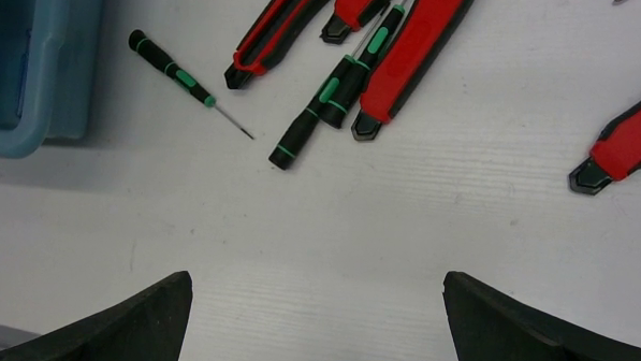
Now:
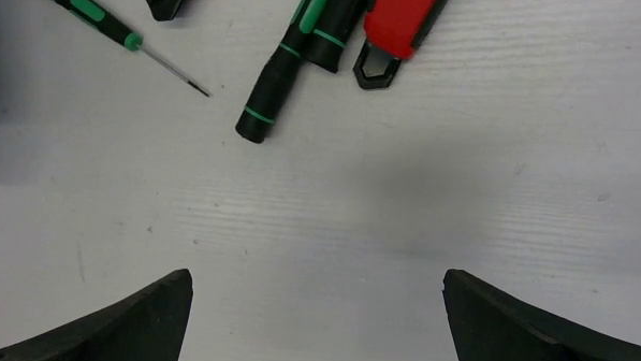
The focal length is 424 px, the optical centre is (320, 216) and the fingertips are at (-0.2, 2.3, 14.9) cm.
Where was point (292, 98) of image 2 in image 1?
[309, 143]
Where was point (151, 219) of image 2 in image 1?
[195, 224]
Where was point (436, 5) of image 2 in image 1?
[405, 92]
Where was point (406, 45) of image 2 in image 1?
[385, 114]
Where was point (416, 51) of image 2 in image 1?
[391, 118]
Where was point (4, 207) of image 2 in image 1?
[86, 210]
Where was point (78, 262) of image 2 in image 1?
[131, 255]
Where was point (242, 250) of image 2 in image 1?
[258, 250]
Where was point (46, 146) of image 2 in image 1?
[131, 167]
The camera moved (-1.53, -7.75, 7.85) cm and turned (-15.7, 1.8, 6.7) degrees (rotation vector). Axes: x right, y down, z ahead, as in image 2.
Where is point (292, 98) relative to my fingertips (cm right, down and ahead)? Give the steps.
Match in image 1: (309, 143)
Lens distortion: small
Without the rotation = (309, 143) rotated by (15.7, -1.8, -6.7) degrees = (278, 17)
Shift in y = 17 - 98 = -81 px
Pixels from centre = 17 - 216 = -199 px
Depth = (focal length * move down - pixels from centre * move ahead) / shift = (424 * (-7.75) - (-199) * 7.85) / (-81) = (-3286 - (-1562.15)) / (-81) = -1723.85 / (-81) = 21.3 cm
Right of the camera = (x - centre x) * depth / focal length = (292 - 320) * 21.3 / 424 = -1.4 cm
Down from the camera = (y - centre y) * depth / focal length = (98 - 216) * 21.3 / 424 = -5.9 cm
From the fingertips = (right, down, depth) - fingertips = (-1.4, -5.9, 21.3) - (-0.2, 2.3, 14.9) = (-1.2, -8.2, 6.4) cm
Would the fingertips close on that exact spot? no
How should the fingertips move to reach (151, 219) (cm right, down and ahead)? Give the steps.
Match in image 1: (195, 224)
Lens distortion: small
Without the rotation = (195, 224) rotated by (15.7, -1.8, -6.7) degrees = (171, 121)
Shift in y = 121 - 219 = -98 px
Pixels from centre = 121 - 216 = -95 px
Depth = (focal length * move down - pixels from centre * move ahead) / shift = (424 * (-7.75) - (-95) * 7.85) / (-98) = (-3286 - (-745.75)) / (-98) = -2540.25 / (-98) = 25.9 cm
Right of the camera = (x - centre x) * depth / focal length = (151 - 320) * 25.9 / 424 = -10.3 cm
Down from the camera = (y - centre y) * depth / focal length = (219 - 216) * 25.9 / 424 = 0.2 cm
From the fingertips = (right, down, depth) - fingertips = (-10.3, 0.2, 25.9) - (-0.2, 2.3, 14.9) = (-10.1, -2.1, 11.0) cm
Would the fingertips close on that exact spot? no
